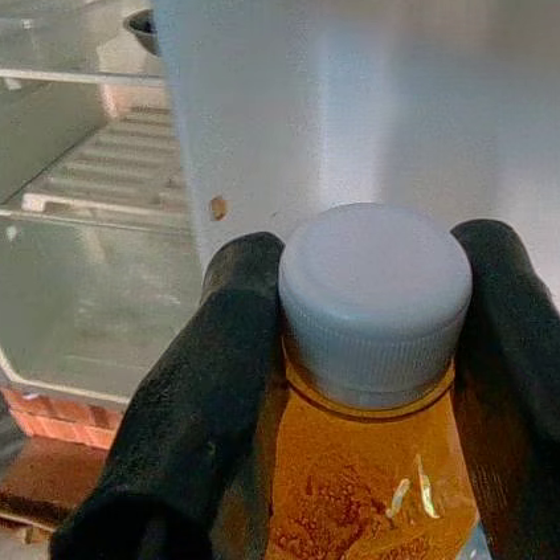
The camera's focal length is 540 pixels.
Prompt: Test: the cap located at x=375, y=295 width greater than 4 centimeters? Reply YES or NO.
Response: NO

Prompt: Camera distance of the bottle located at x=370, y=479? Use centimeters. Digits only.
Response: 9.0

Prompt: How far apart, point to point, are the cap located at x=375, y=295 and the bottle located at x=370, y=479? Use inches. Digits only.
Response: 1.5

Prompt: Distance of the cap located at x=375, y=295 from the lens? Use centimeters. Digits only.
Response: 7.1

